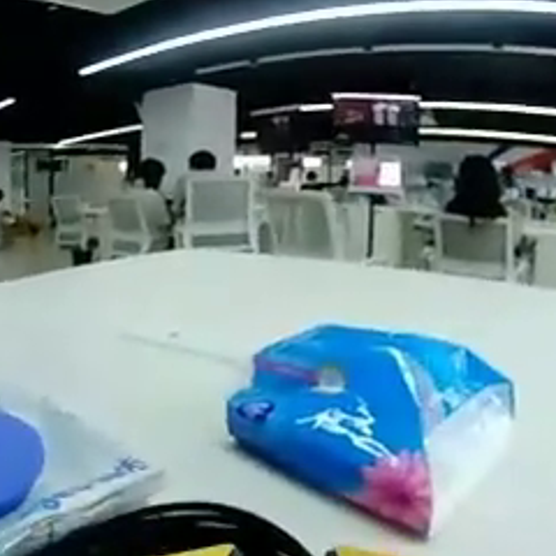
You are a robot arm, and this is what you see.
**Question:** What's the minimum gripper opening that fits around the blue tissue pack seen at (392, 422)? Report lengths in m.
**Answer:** 0.088 m

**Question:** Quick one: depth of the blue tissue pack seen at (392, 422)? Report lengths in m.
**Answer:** 0.222 m

